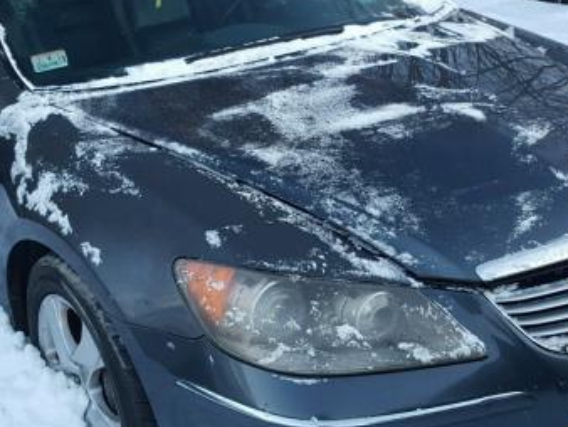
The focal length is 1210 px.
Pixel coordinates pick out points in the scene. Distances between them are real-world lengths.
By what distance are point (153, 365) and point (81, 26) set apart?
4.34 feet

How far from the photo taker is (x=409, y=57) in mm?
3719

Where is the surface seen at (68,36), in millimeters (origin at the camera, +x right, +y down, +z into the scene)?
(-654, -537, 3639)

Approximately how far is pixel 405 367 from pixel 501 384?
214 millimetres

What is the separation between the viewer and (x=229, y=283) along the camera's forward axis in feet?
8.81

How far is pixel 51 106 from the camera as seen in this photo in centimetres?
337

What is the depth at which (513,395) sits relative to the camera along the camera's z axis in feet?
8.60

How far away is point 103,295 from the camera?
2.90 meters

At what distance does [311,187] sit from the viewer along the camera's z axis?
2868 mm

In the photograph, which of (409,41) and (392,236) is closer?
(392,236)

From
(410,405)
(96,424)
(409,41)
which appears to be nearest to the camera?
(410,405)

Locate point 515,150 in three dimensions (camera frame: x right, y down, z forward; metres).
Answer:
(0.58, -0.16, 3.04)

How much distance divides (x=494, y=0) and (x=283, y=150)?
21.2 feet

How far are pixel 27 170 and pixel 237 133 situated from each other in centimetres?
58

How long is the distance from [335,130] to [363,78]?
1.41 ft

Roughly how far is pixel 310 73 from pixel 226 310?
3.71 feet

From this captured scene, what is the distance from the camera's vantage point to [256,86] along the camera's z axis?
11.4ft

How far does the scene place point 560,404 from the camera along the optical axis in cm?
267

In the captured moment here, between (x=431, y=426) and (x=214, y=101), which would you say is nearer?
(x=431, y=426)

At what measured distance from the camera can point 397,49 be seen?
12.5 feet

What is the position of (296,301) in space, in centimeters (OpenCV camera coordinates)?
(3, 19, 265)

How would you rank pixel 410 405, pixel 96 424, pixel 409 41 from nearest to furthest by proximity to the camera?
1. pixel 410 405
2. pixel 96 424
3. pixel 409 41

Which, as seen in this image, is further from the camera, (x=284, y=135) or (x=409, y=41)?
(x=409, y=41)
